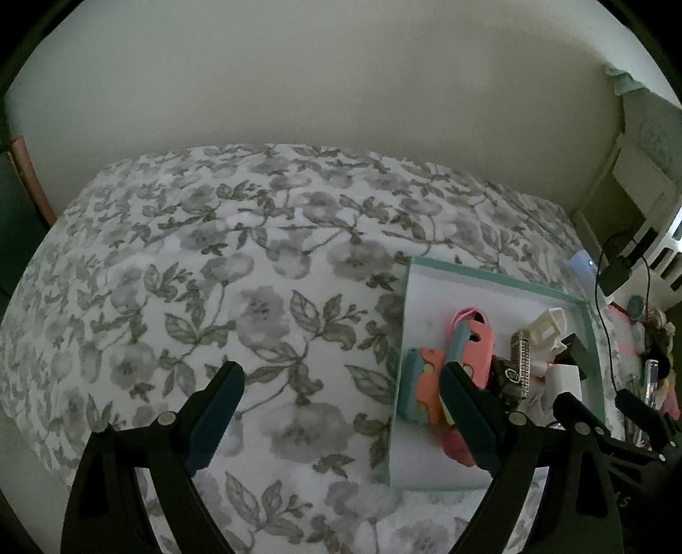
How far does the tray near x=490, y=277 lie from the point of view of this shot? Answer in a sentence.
It's 27.8 centimetres away.
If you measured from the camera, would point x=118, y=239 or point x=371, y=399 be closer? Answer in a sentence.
Point x=371, y=399 is nearer.
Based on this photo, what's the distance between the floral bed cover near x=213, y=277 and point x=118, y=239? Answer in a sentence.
They're about 23.6 centimetres apart.
